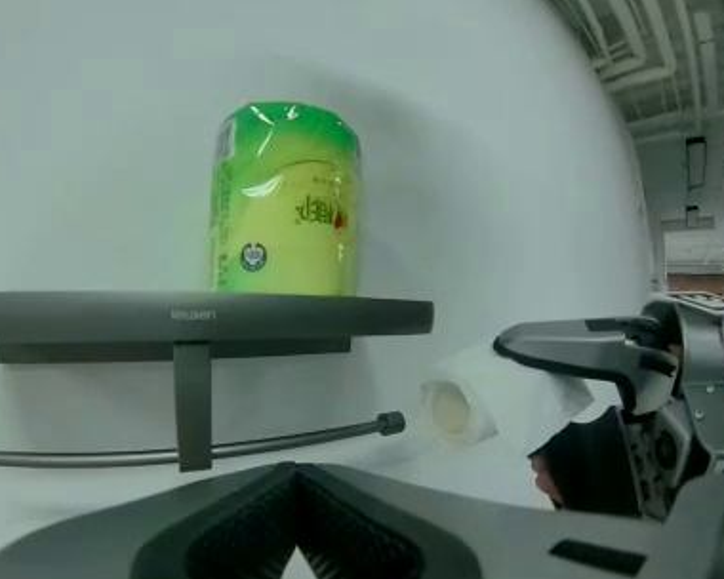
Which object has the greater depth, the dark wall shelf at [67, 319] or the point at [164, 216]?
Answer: The point at [164, 216].
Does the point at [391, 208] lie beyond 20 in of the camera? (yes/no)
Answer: No.
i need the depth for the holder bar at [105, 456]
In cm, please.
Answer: 9.0 cm.
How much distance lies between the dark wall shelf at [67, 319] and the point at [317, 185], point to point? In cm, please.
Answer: 12.7 cm.
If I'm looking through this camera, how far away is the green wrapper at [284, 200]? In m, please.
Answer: 0.135 m.
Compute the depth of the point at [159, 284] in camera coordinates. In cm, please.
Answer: 16.9 cm.
